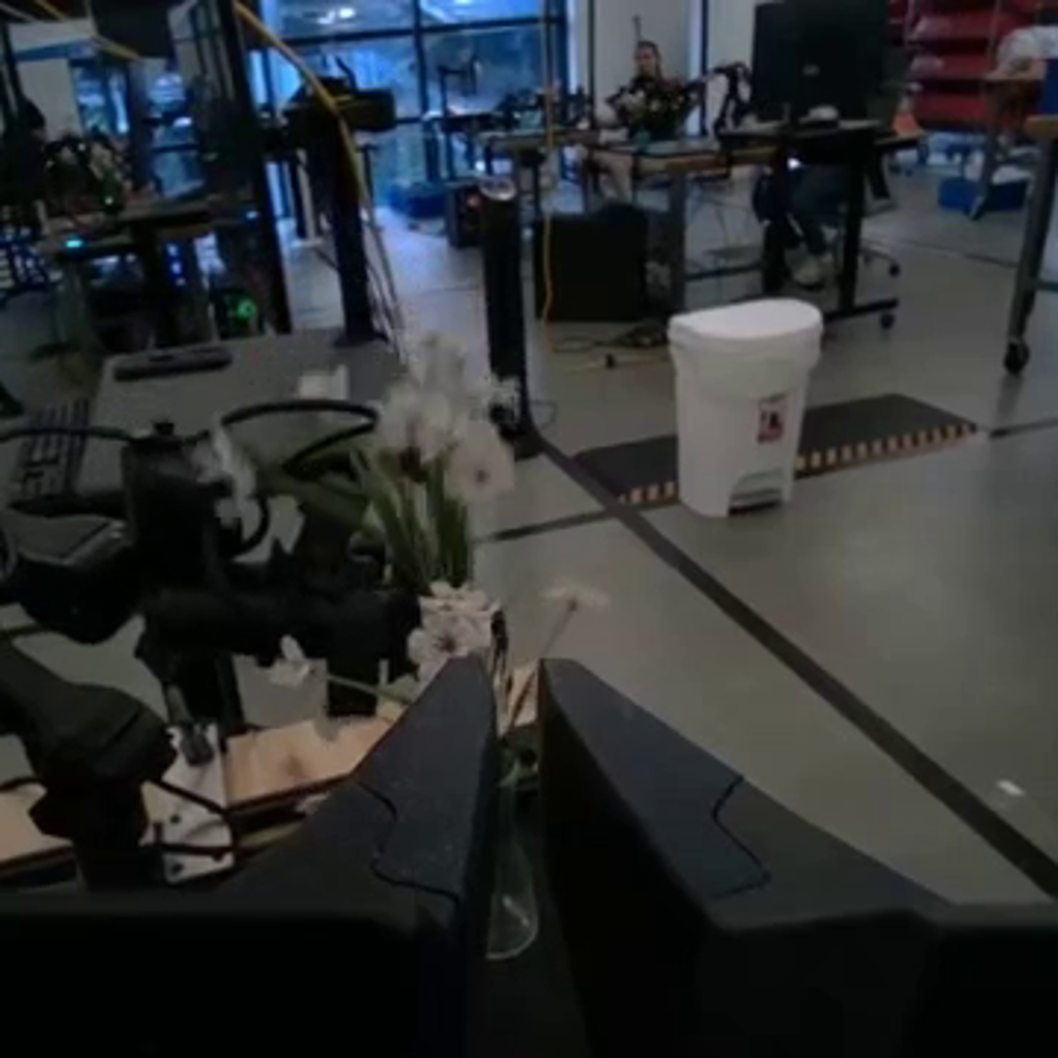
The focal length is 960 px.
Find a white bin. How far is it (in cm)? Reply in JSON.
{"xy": [745, 348], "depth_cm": 274.4}
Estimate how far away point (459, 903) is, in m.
0.060
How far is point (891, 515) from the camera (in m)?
2.929
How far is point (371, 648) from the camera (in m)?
0.506
